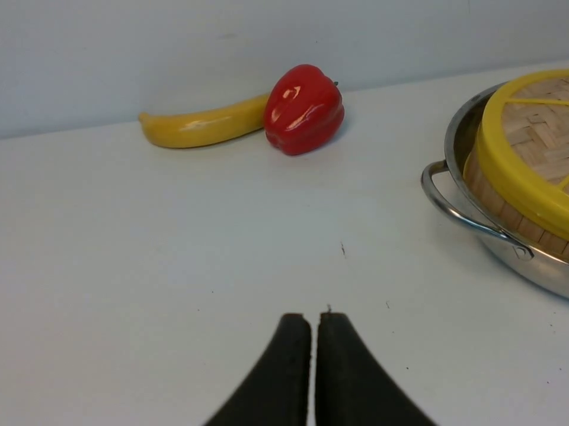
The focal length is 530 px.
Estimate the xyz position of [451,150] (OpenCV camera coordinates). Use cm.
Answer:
(14.3, -5.3, 45.3)

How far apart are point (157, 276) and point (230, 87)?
0.882ft

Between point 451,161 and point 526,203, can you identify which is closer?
point 526,203

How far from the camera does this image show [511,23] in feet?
2.107

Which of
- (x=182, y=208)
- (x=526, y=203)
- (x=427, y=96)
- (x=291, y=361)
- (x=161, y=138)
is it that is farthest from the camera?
(x=427, y=96)

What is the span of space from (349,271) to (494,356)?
128mm

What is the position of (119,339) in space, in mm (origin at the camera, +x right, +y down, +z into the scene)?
(-124, 96, 408)

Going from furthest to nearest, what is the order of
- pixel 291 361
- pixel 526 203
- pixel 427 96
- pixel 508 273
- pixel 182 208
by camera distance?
pixel 427 96 → pixel 182 208 → pixel 508 273 → pixel 526 203 → pixel 291 361

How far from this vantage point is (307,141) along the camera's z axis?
0.547 metres

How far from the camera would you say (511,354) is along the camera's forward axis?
37.7cm

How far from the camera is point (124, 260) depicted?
469 millimetres

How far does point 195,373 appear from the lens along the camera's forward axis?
0.382 meters

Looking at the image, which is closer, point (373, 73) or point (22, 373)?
point (22, 373)

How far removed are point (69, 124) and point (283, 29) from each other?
0.267 metres

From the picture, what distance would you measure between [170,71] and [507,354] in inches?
17.51

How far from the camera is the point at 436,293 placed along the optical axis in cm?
42.0

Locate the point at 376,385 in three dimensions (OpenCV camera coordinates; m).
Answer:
(0.015, 0.027, 0.084)

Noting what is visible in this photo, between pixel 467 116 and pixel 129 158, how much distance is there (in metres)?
0.347

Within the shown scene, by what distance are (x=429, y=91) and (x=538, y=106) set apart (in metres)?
0.218

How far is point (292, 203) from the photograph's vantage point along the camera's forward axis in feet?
1.674

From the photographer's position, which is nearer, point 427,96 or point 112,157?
point 112,157

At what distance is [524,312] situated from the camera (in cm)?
40.2

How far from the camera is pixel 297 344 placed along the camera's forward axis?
98 mm
